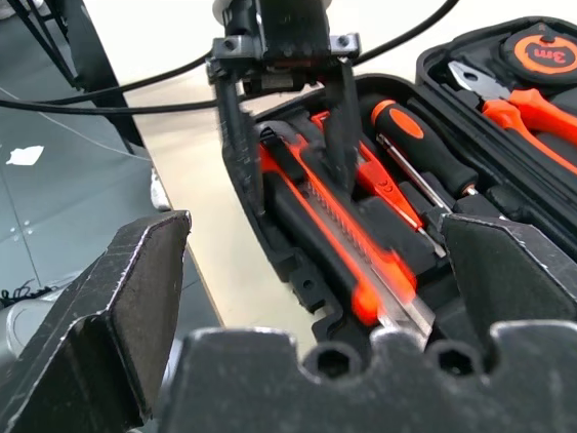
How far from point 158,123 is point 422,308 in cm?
23.3

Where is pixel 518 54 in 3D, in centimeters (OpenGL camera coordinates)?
(16.1, 11.3, -28.1)

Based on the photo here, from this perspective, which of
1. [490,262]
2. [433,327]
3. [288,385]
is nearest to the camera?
[288,385]

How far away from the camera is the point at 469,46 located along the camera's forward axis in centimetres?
29.7

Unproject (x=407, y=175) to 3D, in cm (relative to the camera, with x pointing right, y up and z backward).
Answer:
(7.1, 2.4, -24.1)

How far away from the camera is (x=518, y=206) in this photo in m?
0.215

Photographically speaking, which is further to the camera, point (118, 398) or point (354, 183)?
point (354, 183)

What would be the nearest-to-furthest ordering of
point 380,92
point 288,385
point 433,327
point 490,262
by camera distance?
1. point 288,385
2. point 490,262
3. point 433,327
4. point 380,92

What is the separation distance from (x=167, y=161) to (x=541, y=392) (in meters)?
0.271

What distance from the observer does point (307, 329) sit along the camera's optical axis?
200 mm

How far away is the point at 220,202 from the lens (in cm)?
25.6

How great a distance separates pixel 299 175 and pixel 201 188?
7.6cm

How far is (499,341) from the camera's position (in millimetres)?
51

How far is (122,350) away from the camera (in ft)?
0.198

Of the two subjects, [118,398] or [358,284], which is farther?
[358,284]

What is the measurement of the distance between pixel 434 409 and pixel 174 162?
0.866 feet

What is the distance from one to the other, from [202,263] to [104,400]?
0.567 ft

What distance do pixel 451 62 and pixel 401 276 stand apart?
182 mm

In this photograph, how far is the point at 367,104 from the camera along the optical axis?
27.7cm

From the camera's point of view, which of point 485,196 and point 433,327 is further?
point 485,196

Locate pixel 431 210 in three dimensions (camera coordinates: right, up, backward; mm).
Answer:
(76, 3, -215)

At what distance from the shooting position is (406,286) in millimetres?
183

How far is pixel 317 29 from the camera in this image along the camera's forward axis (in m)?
0.198
